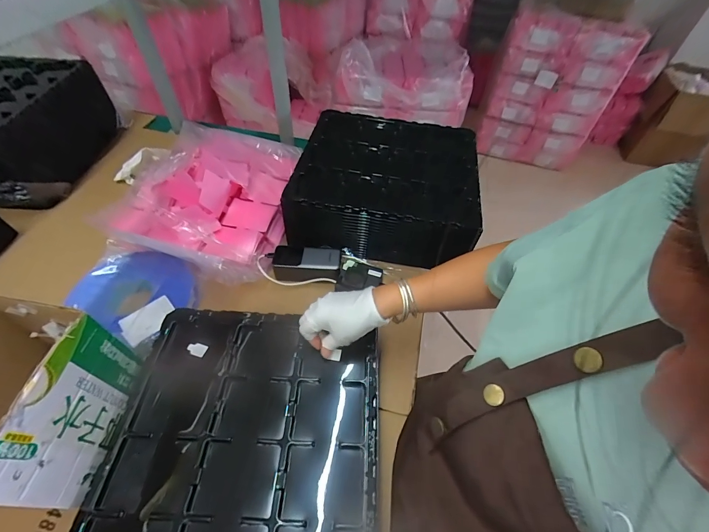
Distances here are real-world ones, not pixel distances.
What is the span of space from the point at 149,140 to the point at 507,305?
105.9 centimetres

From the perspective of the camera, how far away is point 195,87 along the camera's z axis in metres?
1.86

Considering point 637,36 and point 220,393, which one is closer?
point 220,393

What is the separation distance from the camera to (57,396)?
35.8 centimetres

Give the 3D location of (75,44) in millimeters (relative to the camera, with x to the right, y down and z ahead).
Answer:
(-1257, -995, 1483)

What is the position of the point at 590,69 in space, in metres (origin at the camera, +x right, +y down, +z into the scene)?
(1.333, -1.110, 1.859)

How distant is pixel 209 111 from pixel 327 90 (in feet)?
2.42

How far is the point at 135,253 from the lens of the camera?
2.078 ft

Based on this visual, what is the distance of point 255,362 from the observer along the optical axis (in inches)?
19.83

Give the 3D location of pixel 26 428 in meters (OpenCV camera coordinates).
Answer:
(-0.323, 0.160, 0.324)

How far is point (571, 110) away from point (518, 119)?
0.30 meters

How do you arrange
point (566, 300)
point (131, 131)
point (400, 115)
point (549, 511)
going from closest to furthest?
point (549, 511) → point (566, 300) → point (131, 131) → point (400, 115)

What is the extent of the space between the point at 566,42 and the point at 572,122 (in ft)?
1.50

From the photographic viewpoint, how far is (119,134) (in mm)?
972

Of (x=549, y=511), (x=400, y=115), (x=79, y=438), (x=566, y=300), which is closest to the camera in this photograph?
(x=549, y=511)

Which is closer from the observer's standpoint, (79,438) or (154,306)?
(79,438)

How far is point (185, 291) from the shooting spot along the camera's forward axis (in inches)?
24.22

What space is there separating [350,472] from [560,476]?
0.26m

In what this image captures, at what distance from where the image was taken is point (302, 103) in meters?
2.09

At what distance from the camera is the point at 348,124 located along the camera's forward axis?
790 mm

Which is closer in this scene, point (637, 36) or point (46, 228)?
point (46, 228)

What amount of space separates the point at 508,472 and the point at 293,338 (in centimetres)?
35.3

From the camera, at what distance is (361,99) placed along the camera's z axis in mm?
1671
